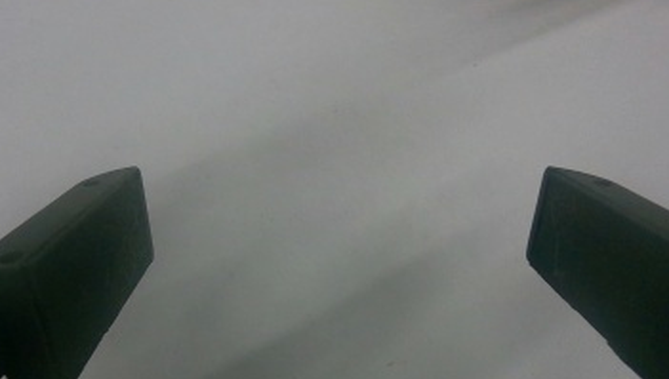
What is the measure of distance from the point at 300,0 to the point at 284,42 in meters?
0.022

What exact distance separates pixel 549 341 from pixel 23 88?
184mm

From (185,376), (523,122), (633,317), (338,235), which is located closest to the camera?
(633,317)

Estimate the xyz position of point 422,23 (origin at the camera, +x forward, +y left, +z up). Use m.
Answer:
(0.165, -0.034, 0.065)

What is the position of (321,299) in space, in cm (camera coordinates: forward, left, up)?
(12.0, 0.4, -3.2)

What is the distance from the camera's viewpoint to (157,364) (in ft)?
0.351

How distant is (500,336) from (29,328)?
116 millimetres

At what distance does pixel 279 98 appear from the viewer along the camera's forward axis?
0.144m

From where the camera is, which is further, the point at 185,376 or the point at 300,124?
the point at 300,124

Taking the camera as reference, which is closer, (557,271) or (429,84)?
(557,271)

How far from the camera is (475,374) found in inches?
4.64

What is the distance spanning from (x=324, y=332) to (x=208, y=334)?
3.2 cm

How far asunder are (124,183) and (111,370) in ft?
0.180

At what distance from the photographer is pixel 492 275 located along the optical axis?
0.130 m

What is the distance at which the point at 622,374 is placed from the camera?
123mm

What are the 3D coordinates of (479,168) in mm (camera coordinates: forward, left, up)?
(143, -49, 7)

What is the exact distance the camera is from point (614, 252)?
0.072m

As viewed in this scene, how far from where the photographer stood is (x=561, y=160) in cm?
14.8

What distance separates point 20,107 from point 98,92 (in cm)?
2.4

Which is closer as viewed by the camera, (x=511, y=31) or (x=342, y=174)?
(x=342, y=174)

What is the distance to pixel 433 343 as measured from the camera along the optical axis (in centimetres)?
12.0

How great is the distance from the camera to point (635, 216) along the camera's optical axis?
0.227 feet

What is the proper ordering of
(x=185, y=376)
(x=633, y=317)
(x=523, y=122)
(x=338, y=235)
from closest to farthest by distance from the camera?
(x=633, y=317), (x=185, y=376), (x=338, y=235), (x=523, y=122)
